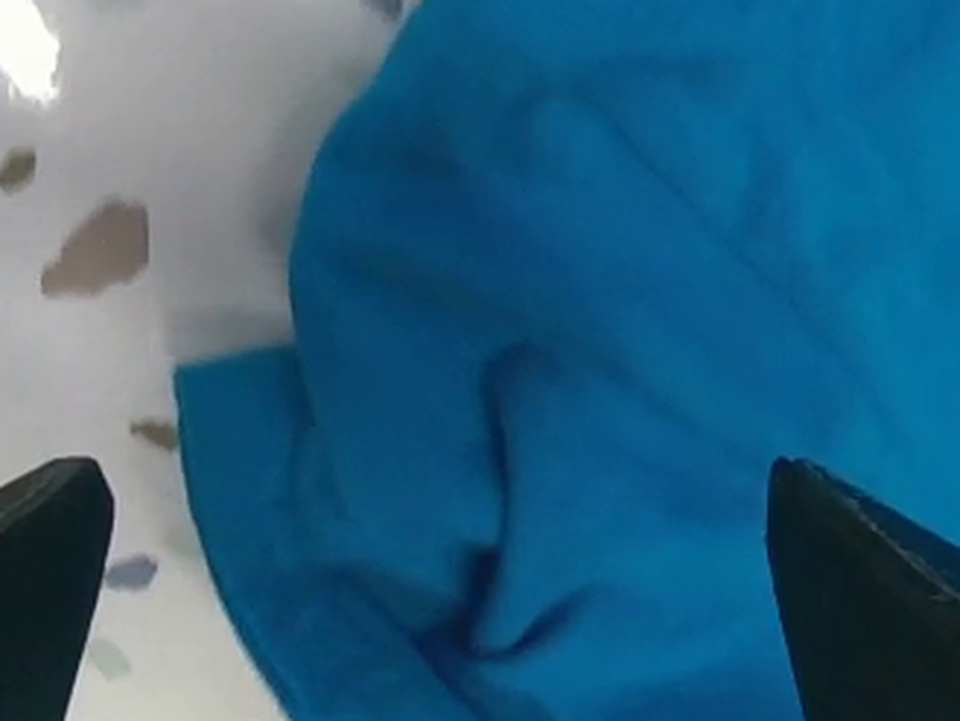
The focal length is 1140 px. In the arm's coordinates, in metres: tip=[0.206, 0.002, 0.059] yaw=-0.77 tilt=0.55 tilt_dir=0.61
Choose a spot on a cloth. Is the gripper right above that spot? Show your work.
Cloth: pixel (894, 94)
Where the gripper would land: (412, 369)
Error right in the image: about 0.081 m
Error up in the image: about 0.044 m
Image right, in the arm's axes = (cos(yaw), sin(yaw)) = (cos(-0.77), sin(-0.77)) = (0.718, -0.696)
Image up, in the arm's axes = (-sin(yaw), cos(yaw)) = (0.696, 0.718)
Move = error right * image right + error up * image up = 0.081 * (0.718, -0.696) + 0.044 * (0.696, 0.718) = (0.089, -0.025) m
New position = tip + move = (0.206, 0.002) + (0.089, -0.025) = (0.295, -0.023) m
Distance to move = sqrt(0.089^2 + (-0.025)^2) = 0.092 m
Lined up (within 0.02 m)? 0.092 >= 0.02, so no
